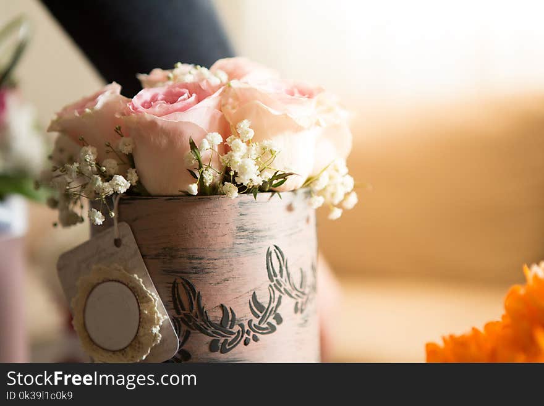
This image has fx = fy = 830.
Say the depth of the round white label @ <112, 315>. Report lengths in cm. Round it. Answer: around 45 centimeters
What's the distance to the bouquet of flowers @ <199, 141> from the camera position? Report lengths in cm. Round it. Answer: around 43 centimeters
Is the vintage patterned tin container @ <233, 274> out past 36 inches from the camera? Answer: no
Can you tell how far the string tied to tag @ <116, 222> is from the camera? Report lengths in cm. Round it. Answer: around 45 centimeters
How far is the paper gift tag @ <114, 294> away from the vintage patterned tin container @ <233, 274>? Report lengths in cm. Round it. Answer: around 7 centimeters
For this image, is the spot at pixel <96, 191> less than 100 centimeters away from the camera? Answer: yes
